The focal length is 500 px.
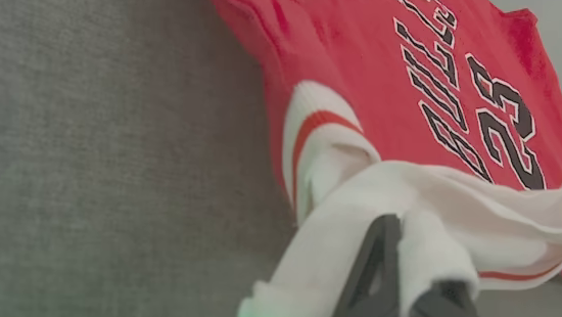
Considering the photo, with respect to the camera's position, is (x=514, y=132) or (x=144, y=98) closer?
(x=144, y=98)

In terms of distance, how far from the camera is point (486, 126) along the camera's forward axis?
0.986 ft

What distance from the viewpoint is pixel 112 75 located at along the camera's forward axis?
16.0cm

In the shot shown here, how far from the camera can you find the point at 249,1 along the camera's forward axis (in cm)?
17.1

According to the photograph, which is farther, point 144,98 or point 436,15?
point 436,15

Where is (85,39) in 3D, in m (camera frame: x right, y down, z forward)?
(-0.054, -0.034, 0.159)

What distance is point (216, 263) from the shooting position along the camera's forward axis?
0.160 metres

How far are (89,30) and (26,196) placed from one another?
0.052 m

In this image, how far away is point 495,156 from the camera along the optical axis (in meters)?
0.291

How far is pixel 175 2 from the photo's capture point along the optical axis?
7.27 inches

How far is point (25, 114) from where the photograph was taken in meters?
0.142

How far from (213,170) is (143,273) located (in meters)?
0.038

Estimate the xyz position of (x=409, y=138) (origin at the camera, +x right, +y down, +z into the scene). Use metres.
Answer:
(0.059, -0.009, 0.230)

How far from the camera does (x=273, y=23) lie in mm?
170

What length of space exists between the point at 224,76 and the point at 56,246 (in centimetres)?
7.7

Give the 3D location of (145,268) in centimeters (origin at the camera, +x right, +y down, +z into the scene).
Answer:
(-3.5, 2.9, 14.8)

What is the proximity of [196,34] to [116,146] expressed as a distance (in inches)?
2.06

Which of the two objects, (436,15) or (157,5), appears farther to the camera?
(436,15)

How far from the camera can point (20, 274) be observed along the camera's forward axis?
0.432ft

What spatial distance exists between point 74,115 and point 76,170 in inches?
0.60

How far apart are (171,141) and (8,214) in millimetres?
46
